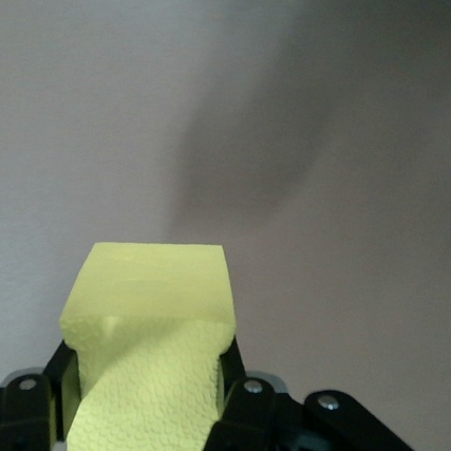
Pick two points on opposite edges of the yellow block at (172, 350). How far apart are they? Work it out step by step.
Physical size ~ 5.0 cm
Opposite edges: (76, 350), (225, 350)
Size in the image = 225 - 76 = 149 px
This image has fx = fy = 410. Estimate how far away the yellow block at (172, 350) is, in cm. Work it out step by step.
Depth = focal length * physical size / size in the image = 410 * 5.0 / 149 = 13.8 cm
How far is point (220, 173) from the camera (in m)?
0.286
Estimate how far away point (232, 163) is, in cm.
28.5
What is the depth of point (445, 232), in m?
0.302
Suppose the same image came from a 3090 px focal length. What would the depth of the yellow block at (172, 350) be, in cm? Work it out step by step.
Depth = focal length * physical size / size in the image = 3090 * 5.0 / 149 = 103.7 cm
